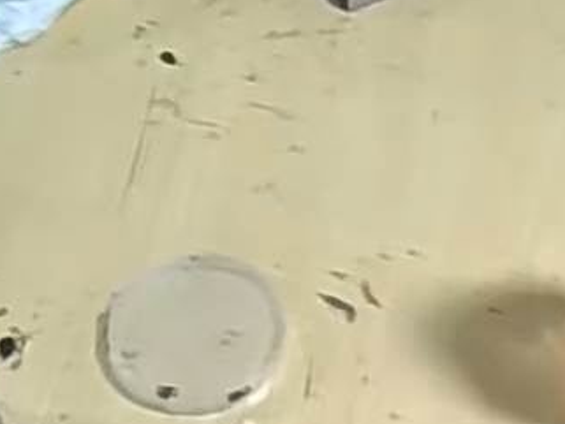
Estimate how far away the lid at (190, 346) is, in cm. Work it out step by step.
Endpoints: (97, 339), (284, 337)
Physical size ≈ 8.9 cm
Size in pixels = √((284 - 97)² + (339 - 337)²) = 187 px
Focal length ≈ 1180 px
Distance from the camera = focal length × physical size / size in pixels = 1180 × 8.9 / 187 = 56.2 cm
